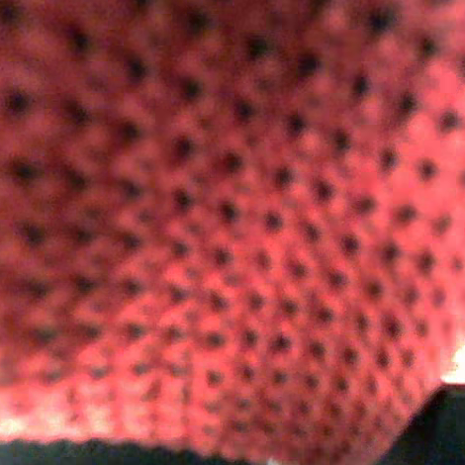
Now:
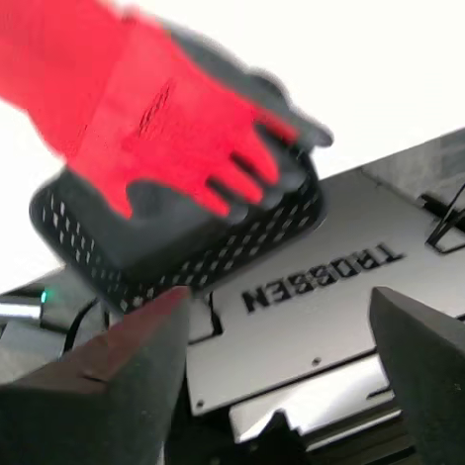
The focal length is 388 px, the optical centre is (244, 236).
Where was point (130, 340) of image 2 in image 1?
on the gripper
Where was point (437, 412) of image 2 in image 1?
on the gripper
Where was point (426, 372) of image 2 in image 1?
on the gripper
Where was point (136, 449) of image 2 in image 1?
on the gripper
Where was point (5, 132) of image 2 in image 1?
out of view
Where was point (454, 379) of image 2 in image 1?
on the gripper
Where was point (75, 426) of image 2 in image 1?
on the gripper
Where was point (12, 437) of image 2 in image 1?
on the gripper
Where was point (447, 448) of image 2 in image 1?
on the gripper
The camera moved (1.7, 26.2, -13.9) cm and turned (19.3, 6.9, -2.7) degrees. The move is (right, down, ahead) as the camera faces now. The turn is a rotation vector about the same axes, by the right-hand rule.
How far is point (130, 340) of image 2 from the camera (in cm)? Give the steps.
Match in image 1: it moves with the camera, so can't triangulate
Depth ≈ 7.1 cm
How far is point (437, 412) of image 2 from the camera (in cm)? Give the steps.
Match in image 1: it moves with the camera, so can't triangulate
Depth ≈ 7.4 cm
